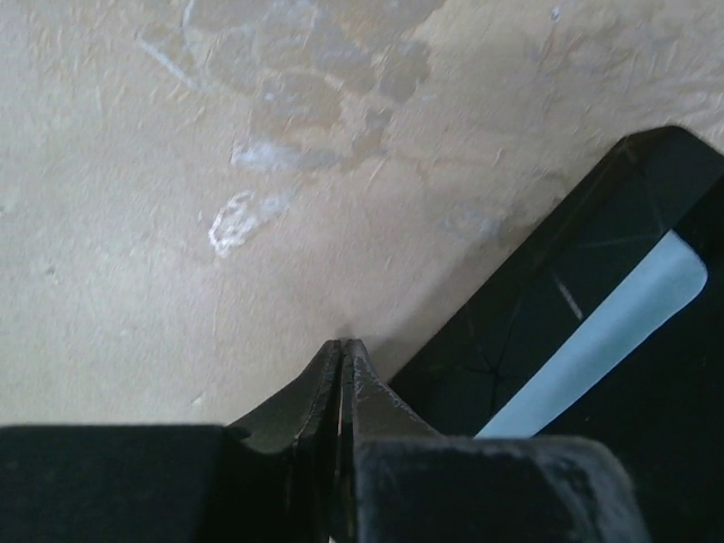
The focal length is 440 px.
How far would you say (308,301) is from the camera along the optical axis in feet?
0.490

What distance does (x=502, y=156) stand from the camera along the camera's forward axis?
14.7cm

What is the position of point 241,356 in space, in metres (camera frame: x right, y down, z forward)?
(-0.043, 0.028, 0.151)

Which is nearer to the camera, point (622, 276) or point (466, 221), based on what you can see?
point (622, 276)

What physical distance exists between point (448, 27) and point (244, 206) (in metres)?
0.086

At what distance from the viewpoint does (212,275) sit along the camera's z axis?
0.145 metres

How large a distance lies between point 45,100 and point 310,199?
0.275ft

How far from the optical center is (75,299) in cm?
14.2

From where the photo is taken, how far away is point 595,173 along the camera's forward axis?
0.140 m

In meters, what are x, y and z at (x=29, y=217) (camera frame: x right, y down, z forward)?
(-0.106, -0.018, 0.136)

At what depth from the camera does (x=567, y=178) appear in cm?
15.0

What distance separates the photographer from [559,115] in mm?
146

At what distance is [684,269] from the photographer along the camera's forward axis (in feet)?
0.504

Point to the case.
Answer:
[566, 339]

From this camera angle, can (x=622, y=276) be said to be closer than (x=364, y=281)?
Yes

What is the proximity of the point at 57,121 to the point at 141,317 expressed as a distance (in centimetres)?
6.5
